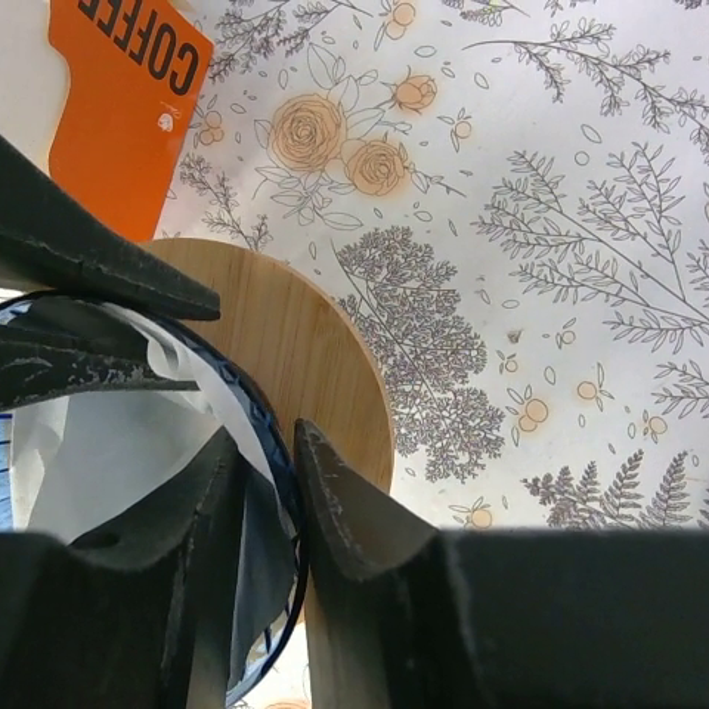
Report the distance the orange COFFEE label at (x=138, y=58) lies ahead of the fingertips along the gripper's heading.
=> 191 millimeters
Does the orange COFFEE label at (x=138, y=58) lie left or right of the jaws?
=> left
